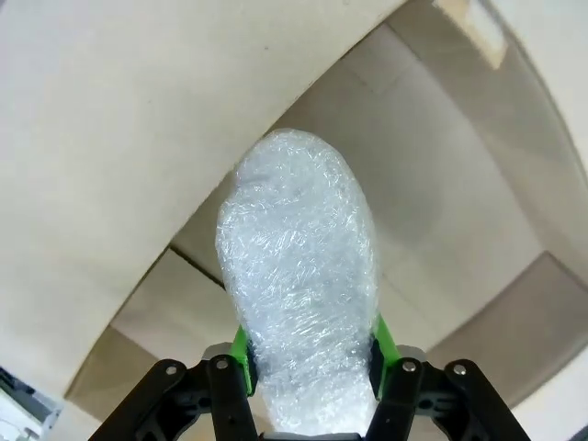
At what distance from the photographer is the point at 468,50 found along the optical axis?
0.121m

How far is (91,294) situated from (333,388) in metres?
0.116

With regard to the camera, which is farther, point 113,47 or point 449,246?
point 449,246

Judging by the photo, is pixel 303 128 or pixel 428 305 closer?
pixel 303 128

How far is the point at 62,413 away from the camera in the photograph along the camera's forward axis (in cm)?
19.0

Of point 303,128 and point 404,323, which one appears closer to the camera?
point 303,128

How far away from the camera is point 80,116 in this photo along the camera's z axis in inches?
3.71

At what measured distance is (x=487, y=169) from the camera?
0.706 ft

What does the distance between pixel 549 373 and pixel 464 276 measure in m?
0.111

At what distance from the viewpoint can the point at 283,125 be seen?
8.07 inches

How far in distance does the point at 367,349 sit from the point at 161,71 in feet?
0.401

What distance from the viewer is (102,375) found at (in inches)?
9.32

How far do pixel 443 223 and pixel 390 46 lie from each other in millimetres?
133

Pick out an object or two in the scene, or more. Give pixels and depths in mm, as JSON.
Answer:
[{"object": "wrapped clock", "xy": [299, 276], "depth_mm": 108}]

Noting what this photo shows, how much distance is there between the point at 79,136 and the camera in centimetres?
9.8

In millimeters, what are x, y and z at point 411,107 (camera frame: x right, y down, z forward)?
(77, -80, 200)

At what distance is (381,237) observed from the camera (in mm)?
237

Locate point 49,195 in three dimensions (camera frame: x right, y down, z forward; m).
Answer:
(-0.098, -0.013, 0.107)
